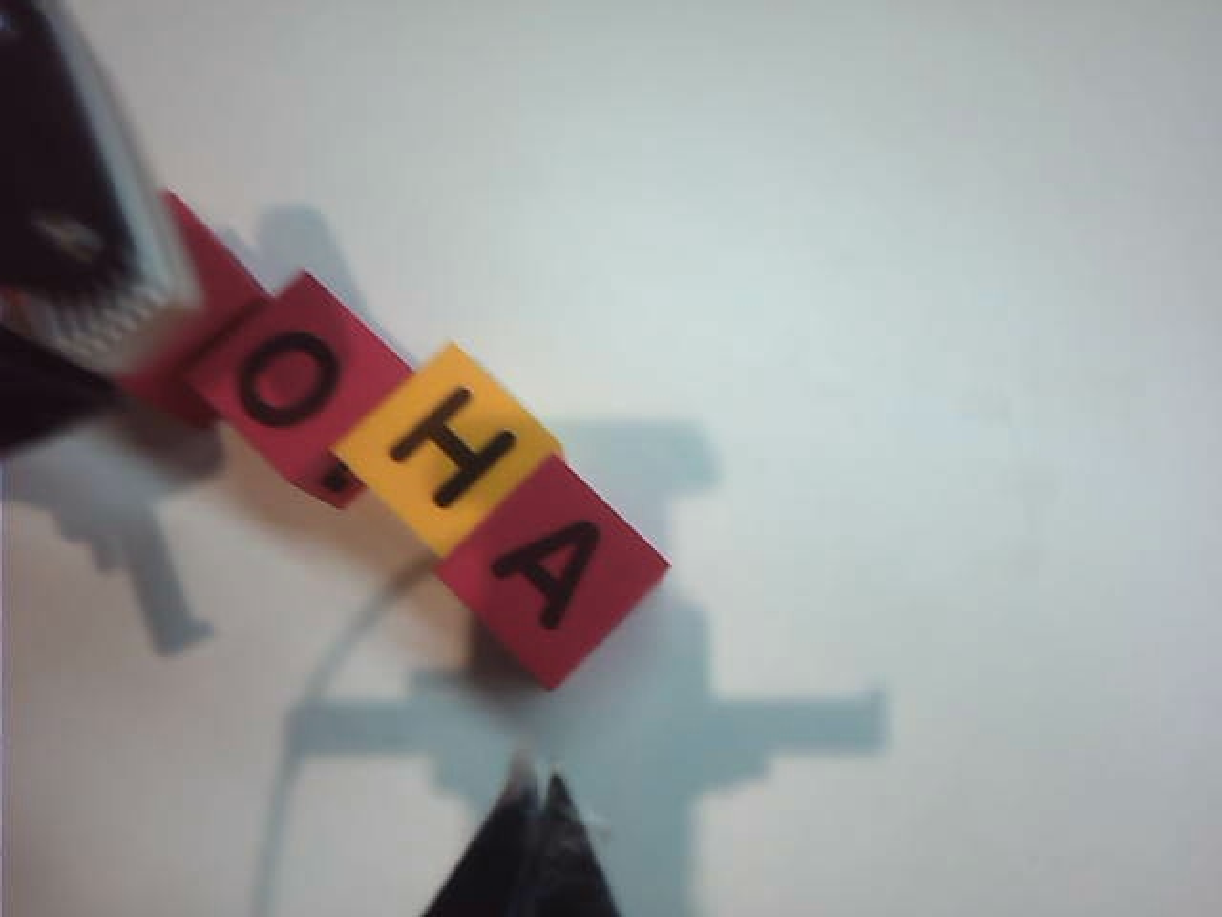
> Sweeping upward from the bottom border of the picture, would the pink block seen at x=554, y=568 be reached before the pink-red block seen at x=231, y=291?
Yes
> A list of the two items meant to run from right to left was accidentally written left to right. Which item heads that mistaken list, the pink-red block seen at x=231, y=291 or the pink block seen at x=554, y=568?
The pink-red block
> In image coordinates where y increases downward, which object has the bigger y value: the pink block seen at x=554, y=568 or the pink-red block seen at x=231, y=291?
The pink block
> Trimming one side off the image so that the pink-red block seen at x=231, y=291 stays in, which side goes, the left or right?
Right
